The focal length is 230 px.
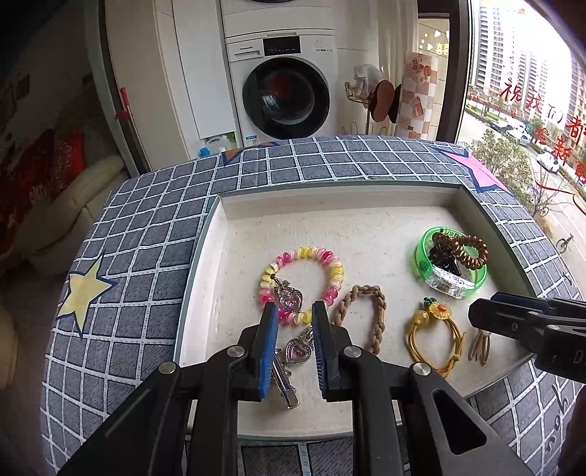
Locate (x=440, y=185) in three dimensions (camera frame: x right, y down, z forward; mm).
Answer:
(169, -76, 216)

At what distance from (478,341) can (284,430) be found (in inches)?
6.24

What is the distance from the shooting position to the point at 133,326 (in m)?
0.16

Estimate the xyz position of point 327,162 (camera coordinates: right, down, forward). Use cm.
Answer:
(4.8, -13.0, 31.5)

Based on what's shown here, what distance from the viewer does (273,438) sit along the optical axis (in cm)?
8.6

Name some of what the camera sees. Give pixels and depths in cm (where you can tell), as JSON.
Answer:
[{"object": "brown coil tie", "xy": [472, 252]}, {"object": "green bangle", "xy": [425, 256]}, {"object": "tan braided band", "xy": [379, 302]}, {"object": "shoe rack", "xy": [368, 121]}, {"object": "shallow white tray", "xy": [366, 199], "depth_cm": 22.9}, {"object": "silver heart hair clip", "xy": [289, 388], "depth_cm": 12.3}]

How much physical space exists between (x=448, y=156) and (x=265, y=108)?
1.04 m

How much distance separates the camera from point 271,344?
8.6cm

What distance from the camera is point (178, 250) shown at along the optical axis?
0.720 ft

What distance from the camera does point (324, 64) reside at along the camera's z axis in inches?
36.50

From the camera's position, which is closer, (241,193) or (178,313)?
(178,313)

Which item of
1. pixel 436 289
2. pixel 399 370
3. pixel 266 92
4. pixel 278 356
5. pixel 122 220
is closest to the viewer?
pixel 399 370

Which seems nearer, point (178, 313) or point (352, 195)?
point (178, 313)

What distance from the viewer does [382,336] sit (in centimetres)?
14.1

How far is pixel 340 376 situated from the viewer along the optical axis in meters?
0.07

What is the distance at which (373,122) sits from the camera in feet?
3.69

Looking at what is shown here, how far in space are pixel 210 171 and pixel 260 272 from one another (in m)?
0.23

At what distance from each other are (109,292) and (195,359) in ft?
0.51
